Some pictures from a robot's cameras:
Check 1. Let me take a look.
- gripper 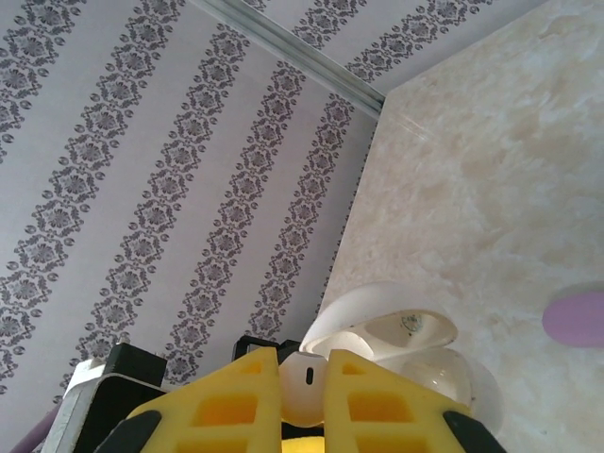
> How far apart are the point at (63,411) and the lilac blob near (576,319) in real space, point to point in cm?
approximately 35.9 cm
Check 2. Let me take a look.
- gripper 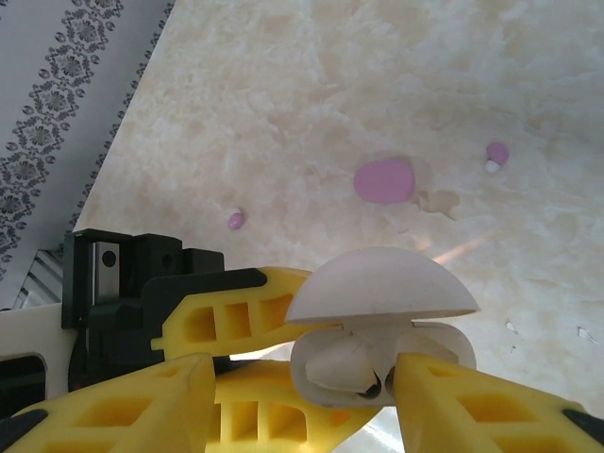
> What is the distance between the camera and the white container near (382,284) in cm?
approximately 8.5 cm
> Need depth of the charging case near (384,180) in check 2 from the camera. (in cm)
approximately 36.6 cm
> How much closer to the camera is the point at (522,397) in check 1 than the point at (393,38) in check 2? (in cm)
7.6 cm
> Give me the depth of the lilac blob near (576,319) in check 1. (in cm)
approximately 30.5 cm
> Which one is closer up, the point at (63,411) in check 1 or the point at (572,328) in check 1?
the point at (63,411) in check 1
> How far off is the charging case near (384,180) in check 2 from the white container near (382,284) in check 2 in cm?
approximately 29.5 cm
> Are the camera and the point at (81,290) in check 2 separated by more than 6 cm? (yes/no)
yes
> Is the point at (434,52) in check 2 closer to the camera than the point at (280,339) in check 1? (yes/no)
yes
